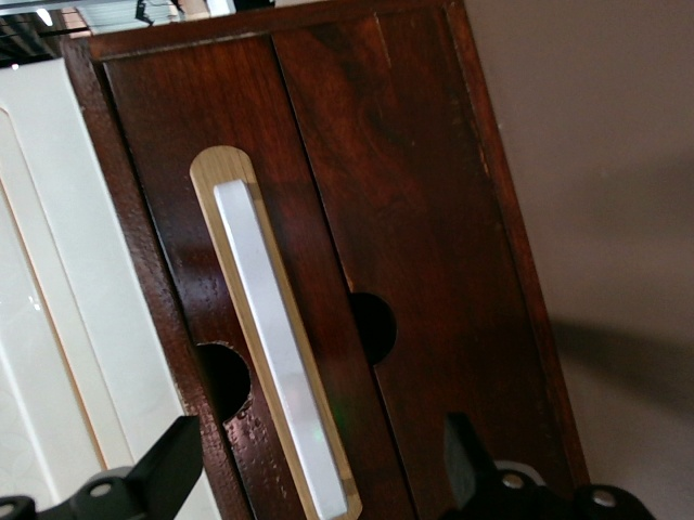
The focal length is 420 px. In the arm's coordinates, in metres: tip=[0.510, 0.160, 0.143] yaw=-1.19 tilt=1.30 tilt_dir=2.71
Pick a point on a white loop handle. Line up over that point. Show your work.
White loop handle: at (277, 336)
Spot straight below the gripper: (614, 285)
Gap right in the picture: about -0.034 m
Gap up in the picture: about -0.001 m
Picture right, in the arm's axes = (cos(yaw), sin(yaw)) = (cos(-1.19), sin(-1.19)) = (0.372, -0.928)
Picture up, in the arm's axes = (-sin(yaw), cos(yaw)) = (0.928, 0.372)
Move = gap right * picture right + gap up * picture up = -0.034 * (0.372, -0.928) + (-0.001) * (0.928, 0.372) = (-0.014, 0.031) m
New position = tip + move = (0.510, 0.160) + (-0.014, 0.031) = (0.496, 0.191) m
Distance to move = sqrt((-0.014)^2 + 0.031^2) = 0.034 m
Lined up before moving (within 0.02 m)? 0.034 >= 0.02, so no
